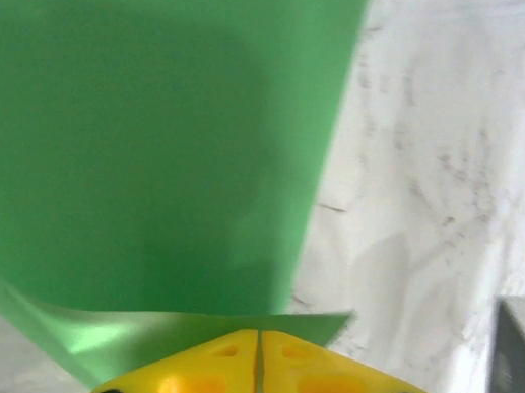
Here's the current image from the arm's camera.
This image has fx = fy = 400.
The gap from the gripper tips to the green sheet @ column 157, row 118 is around 6.0 cm.
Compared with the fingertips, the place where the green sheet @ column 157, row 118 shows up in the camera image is higher.
